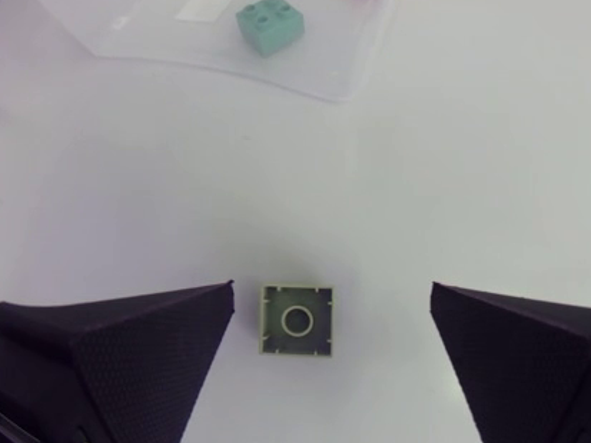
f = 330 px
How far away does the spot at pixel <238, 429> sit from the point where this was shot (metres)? 0.144
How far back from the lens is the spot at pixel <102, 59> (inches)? 8.3
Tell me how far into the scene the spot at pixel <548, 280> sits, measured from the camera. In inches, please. 5.6
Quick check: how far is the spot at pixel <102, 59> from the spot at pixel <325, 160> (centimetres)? 21.0
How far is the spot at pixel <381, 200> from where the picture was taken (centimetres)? 16.4
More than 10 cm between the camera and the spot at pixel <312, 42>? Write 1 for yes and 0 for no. 1
